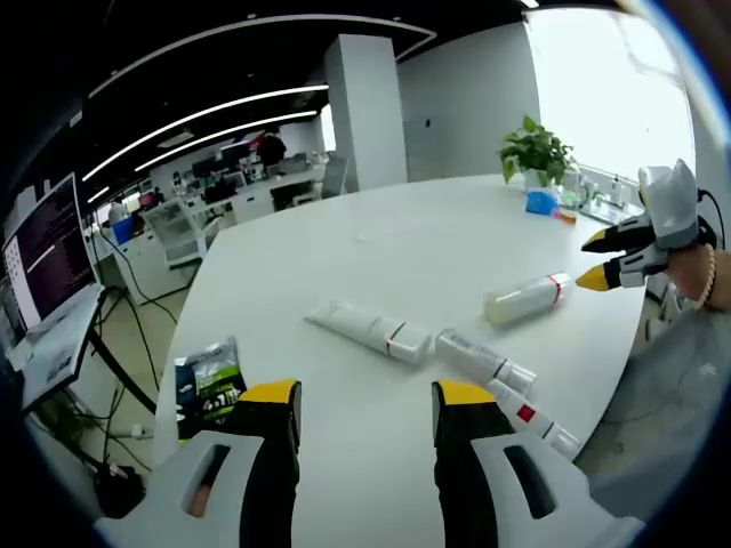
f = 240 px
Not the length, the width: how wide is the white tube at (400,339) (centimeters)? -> 3.9 cm
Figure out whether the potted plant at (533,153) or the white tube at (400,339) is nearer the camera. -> The white tube
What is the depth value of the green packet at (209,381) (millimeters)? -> 245 mm
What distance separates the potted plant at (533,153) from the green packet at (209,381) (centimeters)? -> 124.7 cm
